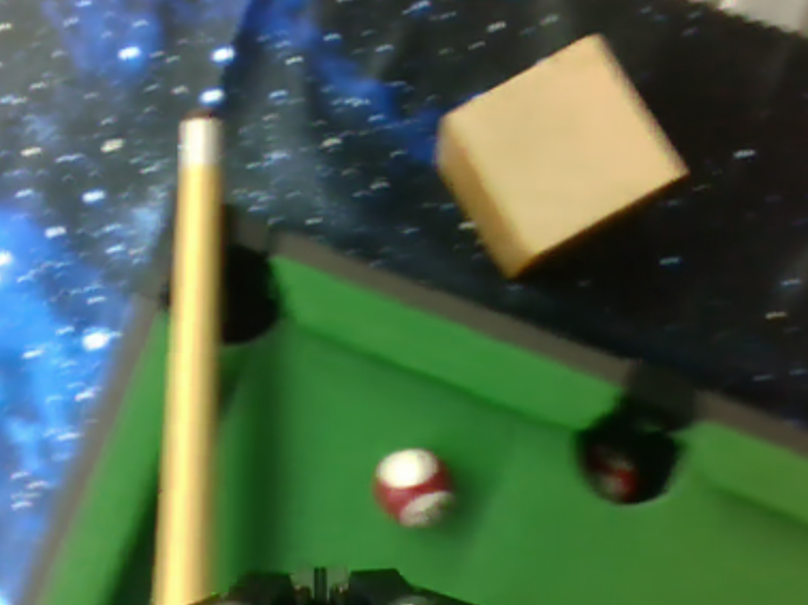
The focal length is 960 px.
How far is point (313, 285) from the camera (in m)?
0.32
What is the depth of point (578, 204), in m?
0.33
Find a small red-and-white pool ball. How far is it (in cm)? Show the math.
Position in the image: (413, 488)
Opposite edges: (384, 457), (443, 516)
Span in pixels = √((443 - 384)² + (516 - 457)²) = 83 px
Real span ≈ 2.6 cm
Distance from the camera = focal length × real span / span in pixels = 960 × 2.6 / 83 = 30.1 cm
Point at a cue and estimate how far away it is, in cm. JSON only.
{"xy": [187, 518], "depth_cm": 29.5}
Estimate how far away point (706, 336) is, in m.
0.37
